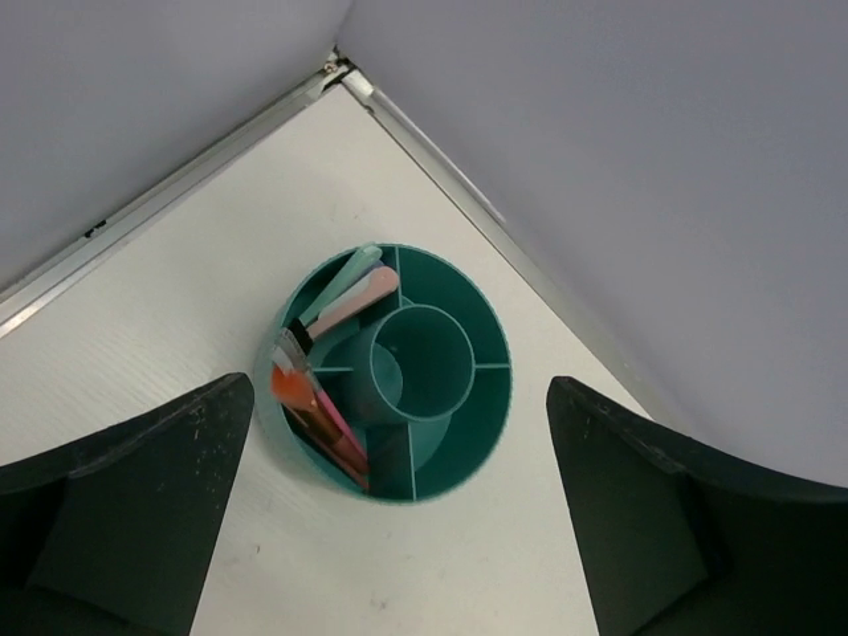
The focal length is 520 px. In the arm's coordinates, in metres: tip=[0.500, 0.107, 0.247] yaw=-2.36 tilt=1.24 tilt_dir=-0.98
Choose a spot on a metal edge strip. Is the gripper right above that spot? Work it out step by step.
Metal edge strip: at (172, 186)
Going straight down, the gripper lands at: (285, 428)
Offset right in the image ~ -0.069 m
Offset up in the image ~ 0.174 m
Image right, in the arm's axes = (cos(yaw), sin(yaw)) = (cos(-2.36), sin(-2.36)) = (-0.710, -0.704)
Image up, in the arm's axes = (-sin(yaw), cos(yaw)) = (0.704, -0.710)
Move = offset right * image right + offset up * image up = -0.069 * (-0.710, -0.704) + 0.174 * (0.704, -0.710) = (0.171, -0.075) m
Goal = tip + move = (0.500, 0.107) + (0.171, -0.075) = (0.671, 0.032) m
Length of the move = sqrt(0.171**2 + (-0.075)**2) = 0.187 m
Lined up (within 0.02 m)? 0.187 >= 0.02, so no
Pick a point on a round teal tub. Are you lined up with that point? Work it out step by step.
Round teal tub: at (490, 398)
Going straight down, the gripper lands at: (285, 428)
Offset right in the image ~ 0.132 m
Offset up in the image ~ 0.027 m
Image right, in the arm's axes = (cos(yaw), sin(yaw)) = (cos(-2.36), sin(-2.36)) = (-0.710, -0.704)
Image up, in the arm's axes = (-sin(yaw), cos(yaw)) = (0.704, -0.710)
Move = offset right * image right + offset up * image up = 0.132 * (-0.710, -0.704) + 0.027 * (0.704, -0.710) = (-0.075, -0.112) m
Goal = tip + move = (0.500, 0.107) + (-0.075, -0.112) = (0.425, -0.005) m
Length of the move = sqrt((-0.075)**2 + (-0.112)**2) = 0.135 m
Lined up (within 0.02 m)? 0.135 >= 0.02, so no
